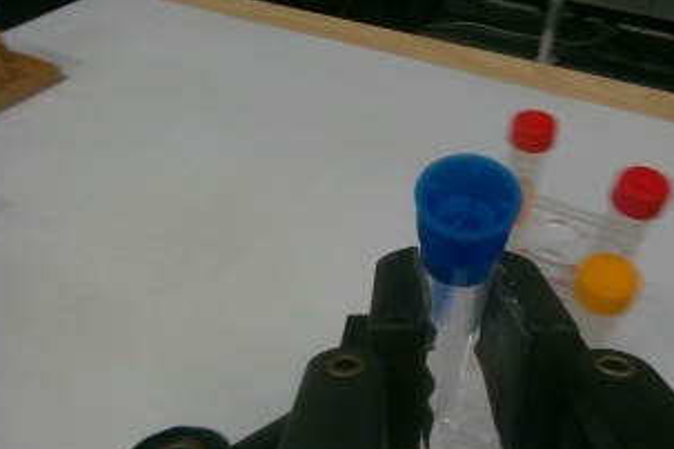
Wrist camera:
I'm curious how wide the orange cap near [606, 287] is. Report lengths in centimeters. 2.0
Let me know the depth of the orange cap near [606, 287]. Report lengths in centimeters. 15.9
